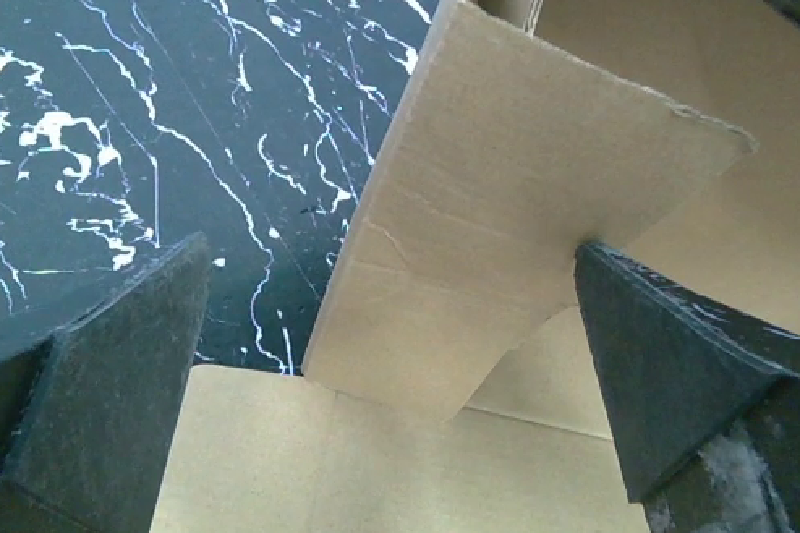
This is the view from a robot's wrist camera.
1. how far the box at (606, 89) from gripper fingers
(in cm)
approximately 6.4 cm
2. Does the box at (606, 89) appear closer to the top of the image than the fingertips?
yes
